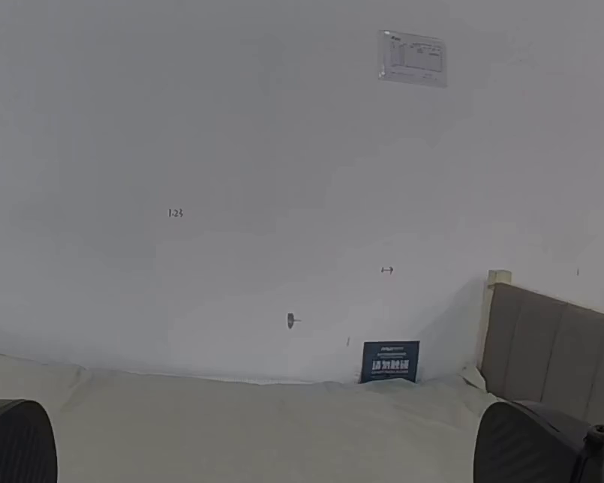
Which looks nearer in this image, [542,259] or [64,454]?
[64,454]

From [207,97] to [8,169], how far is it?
0.644 m

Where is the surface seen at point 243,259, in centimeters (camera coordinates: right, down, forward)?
(-16.1, 5.0, 117.1)

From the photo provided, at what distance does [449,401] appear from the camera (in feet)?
3.450

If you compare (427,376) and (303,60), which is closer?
(303,60)

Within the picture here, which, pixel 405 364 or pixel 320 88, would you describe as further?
pixel 405 364

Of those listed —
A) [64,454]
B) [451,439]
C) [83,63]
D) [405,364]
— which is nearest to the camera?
[64,454]

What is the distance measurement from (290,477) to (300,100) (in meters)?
0.945

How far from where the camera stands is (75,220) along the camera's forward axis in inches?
43.23

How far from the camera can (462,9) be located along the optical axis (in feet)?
3.971

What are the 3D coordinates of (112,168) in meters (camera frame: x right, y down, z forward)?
(-0.529, -0.202, 1.104)

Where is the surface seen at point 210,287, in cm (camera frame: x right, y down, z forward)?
(-25.3, 13.0, 116.4)

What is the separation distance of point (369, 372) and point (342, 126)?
28.68 inches

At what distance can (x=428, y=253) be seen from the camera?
1245mm

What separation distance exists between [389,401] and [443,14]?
3.840 ft

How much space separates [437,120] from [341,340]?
71.3 cm

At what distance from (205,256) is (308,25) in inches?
28.98

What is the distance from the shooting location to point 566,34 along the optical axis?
1270 mm

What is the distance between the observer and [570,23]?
1270mm

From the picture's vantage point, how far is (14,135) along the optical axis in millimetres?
1052

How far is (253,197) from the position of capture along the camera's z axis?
1.164 meters

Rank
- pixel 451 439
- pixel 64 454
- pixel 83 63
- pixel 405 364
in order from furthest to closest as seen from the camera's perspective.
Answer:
pixel 405 364 → pixel 83 63 → pixel 451 439 → pixel 64 454

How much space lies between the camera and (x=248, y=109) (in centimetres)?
114.5
